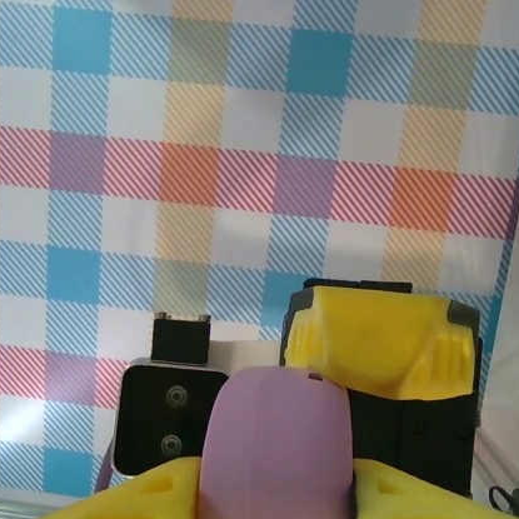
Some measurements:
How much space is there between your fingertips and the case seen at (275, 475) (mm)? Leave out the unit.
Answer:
16
